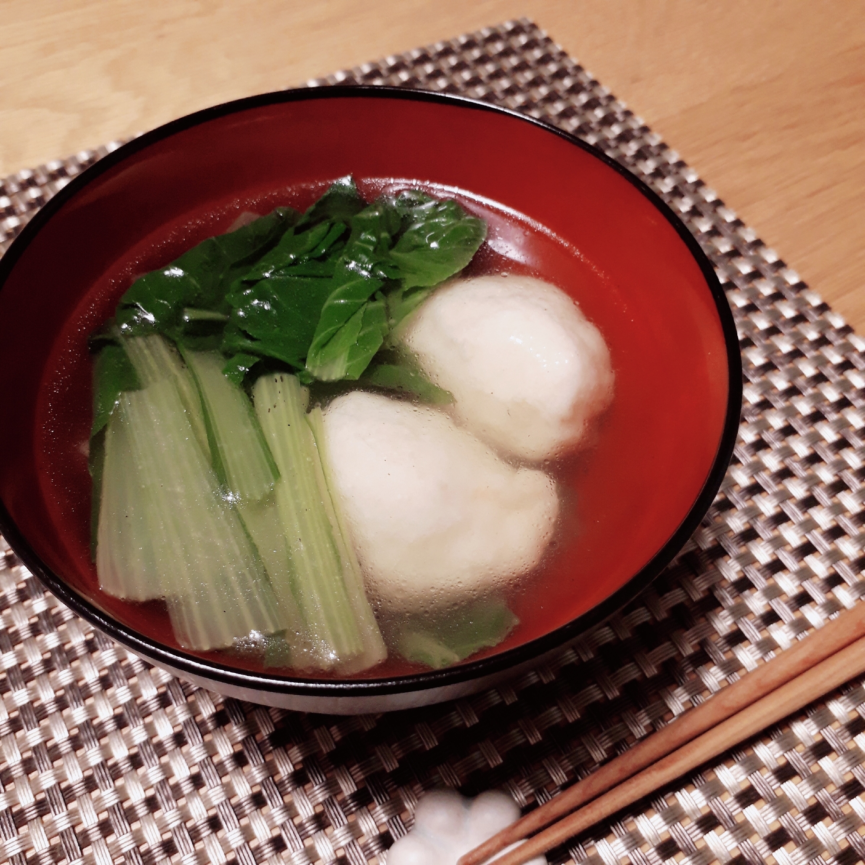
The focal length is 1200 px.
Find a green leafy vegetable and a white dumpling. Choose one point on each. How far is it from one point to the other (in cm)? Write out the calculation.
Green leafy vegetable: pixel (265, 460), depth ≈ 20.8 cm
White dumpling: pixel (432, 503), depth ≈ 19.7 cm
Gap across the image ≈ 3.0 cm
Depth gap = 20.8 − 19.7 = 1.1 cm
Straight-line distance = √(gap across the image² + depth gap²) = √(3.0² + 1.1²) = 3.2 cm
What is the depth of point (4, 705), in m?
0.20
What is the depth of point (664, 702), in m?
0.20
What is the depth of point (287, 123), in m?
0.23
